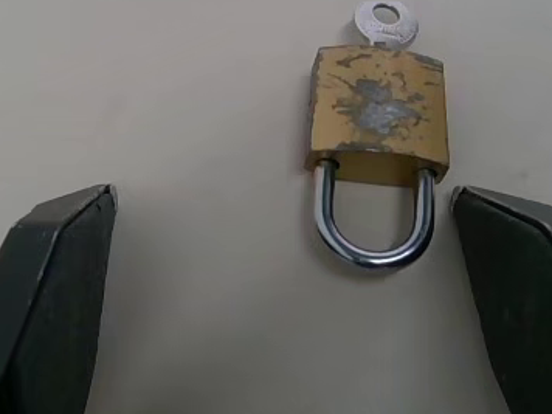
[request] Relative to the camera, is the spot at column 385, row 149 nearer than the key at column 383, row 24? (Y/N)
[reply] Y
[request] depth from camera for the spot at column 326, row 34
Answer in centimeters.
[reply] 12.0 centimeters
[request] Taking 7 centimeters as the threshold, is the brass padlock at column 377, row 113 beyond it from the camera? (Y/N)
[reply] Y
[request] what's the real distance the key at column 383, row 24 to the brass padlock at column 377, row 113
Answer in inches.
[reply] 1.1 inches
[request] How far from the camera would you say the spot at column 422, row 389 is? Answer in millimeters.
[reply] 89 millimeters
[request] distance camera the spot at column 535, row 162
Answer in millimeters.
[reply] 109 millimeters
